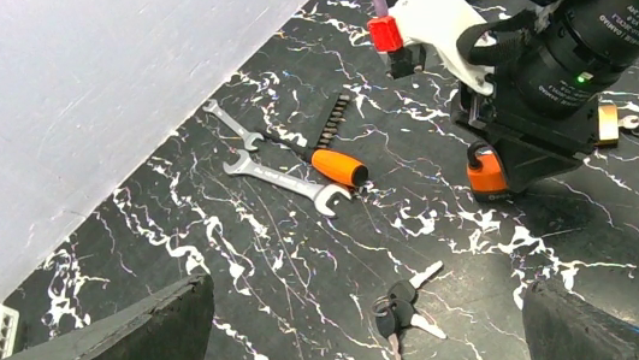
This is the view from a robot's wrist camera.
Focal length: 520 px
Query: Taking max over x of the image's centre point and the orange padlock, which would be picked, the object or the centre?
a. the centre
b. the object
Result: b.
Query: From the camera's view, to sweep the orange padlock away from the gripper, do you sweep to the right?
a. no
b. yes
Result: b.
